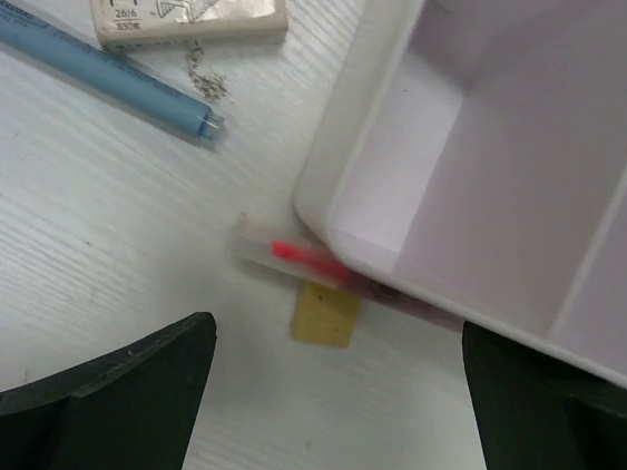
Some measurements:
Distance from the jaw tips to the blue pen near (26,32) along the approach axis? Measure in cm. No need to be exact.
5 cm

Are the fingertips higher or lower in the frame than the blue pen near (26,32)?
lower

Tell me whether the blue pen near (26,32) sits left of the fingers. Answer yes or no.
yes

